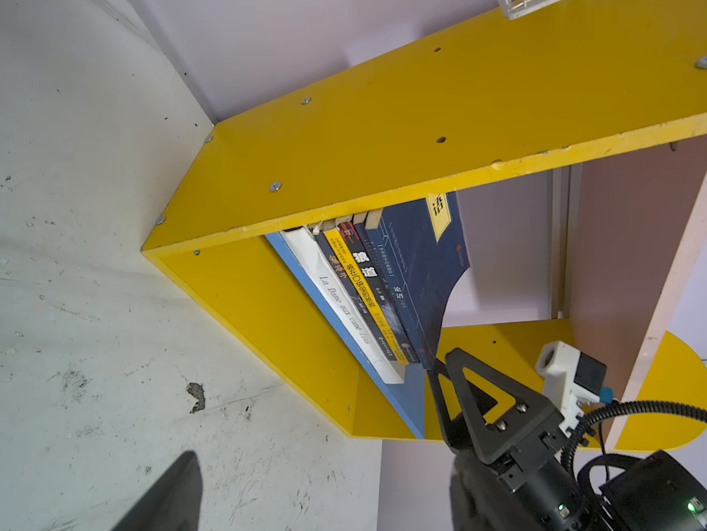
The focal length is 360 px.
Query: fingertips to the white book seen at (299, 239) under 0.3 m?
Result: Yes.
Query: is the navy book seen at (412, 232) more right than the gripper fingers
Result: Yes.
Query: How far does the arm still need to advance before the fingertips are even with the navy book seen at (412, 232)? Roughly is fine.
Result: Roughly 21 cm ahead of the tips.
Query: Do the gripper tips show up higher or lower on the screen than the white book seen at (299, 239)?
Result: In the picture, the gripper tips appear lower than the white book seen at (299, 239).
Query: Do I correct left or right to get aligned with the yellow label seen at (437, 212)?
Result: Confirmed: right.
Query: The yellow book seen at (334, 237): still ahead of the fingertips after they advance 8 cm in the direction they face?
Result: Yes.
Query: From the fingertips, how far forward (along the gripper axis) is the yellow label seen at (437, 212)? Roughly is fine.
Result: Roughly 26 cm.
